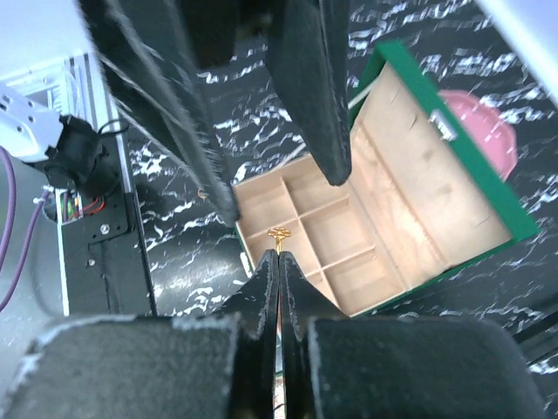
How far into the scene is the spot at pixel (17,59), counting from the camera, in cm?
Its depth is about 65.6 cm.
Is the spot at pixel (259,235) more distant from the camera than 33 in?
No
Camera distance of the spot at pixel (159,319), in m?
Close to 0.034 m.
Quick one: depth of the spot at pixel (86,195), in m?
It's about 0.535 m away.
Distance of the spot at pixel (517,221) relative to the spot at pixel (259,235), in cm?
30.8 cm
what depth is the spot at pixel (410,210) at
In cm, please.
39.9 cm or so.
